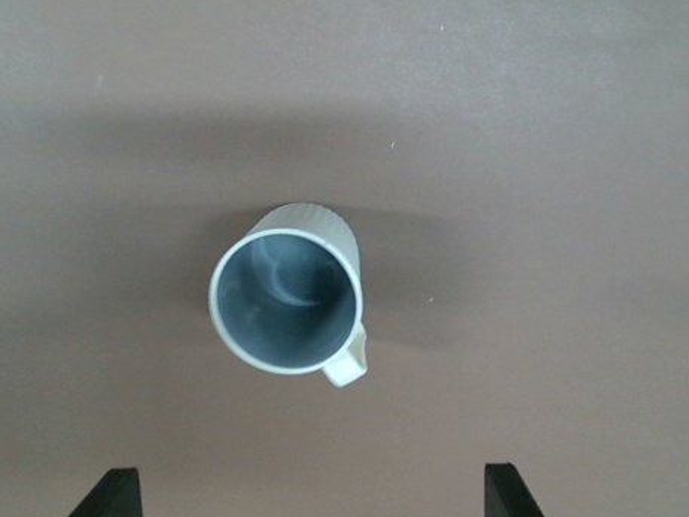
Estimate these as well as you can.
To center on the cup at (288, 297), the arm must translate left.
